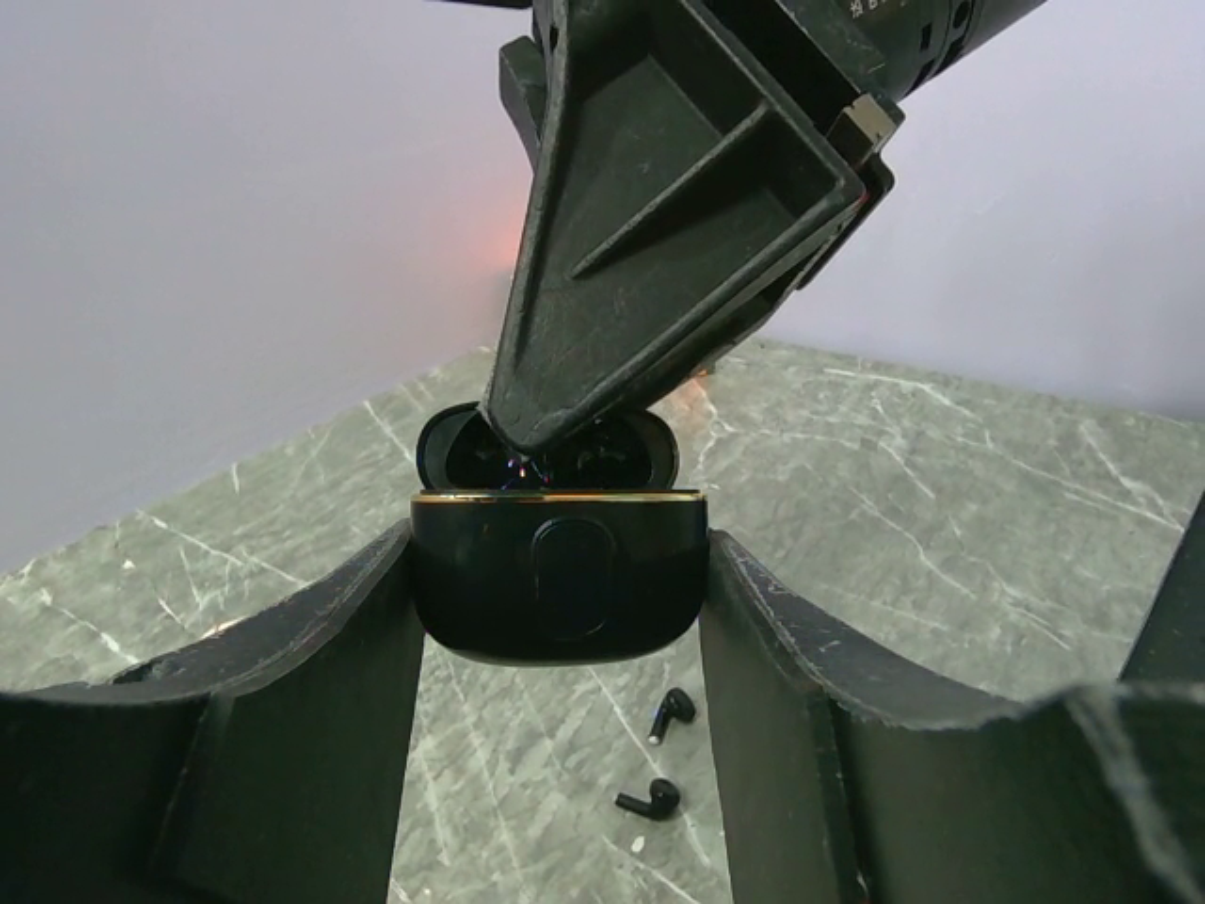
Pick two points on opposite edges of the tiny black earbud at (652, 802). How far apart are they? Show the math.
True size ≈ 2.4 cm
Endpoints: (631, 811), (678, 792)
Size in pixels = √((678 - 631)² + (811 - 792)²) = 51 px
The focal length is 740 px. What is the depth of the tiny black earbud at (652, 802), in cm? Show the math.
Depth = focal length × true size / size in pixels = 740 × 2.4 / 51 = 34.8 cm
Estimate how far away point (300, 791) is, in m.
0.081
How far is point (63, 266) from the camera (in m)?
0.583
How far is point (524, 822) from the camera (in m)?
0.349
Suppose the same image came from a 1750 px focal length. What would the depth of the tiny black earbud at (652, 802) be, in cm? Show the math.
Depth = focal length × true size / size in pixels = 1750 × 2.4 / 51 = 82.4 cm
